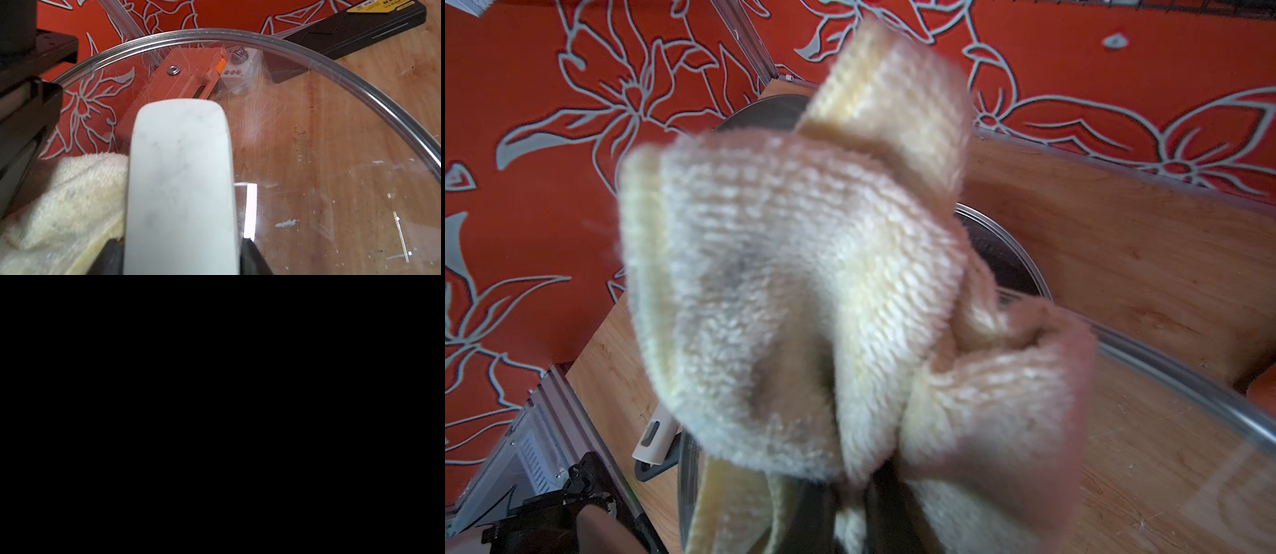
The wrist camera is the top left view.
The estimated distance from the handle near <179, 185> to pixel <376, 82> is 43.9 centimeters.
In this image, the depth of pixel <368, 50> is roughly 47.2 centimeters.
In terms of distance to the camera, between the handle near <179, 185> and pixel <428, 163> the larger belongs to pixel <428, 163>.
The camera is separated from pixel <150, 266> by 7.9 centimeters.
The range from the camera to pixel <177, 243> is 8.3 centimeters.
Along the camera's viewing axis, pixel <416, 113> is 39.1 centimeters out.
